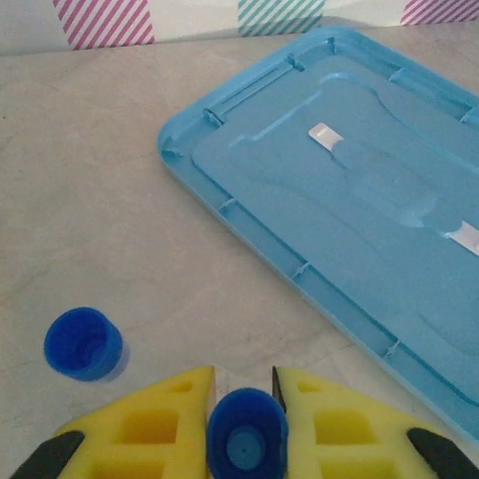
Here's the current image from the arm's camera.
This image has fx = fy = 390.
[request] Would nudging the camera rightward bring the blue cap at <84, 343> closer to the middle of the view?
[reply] no
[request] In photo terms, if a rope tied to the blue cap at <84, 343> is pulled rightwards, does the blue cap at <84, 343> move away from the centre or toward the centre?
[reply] toward the centre
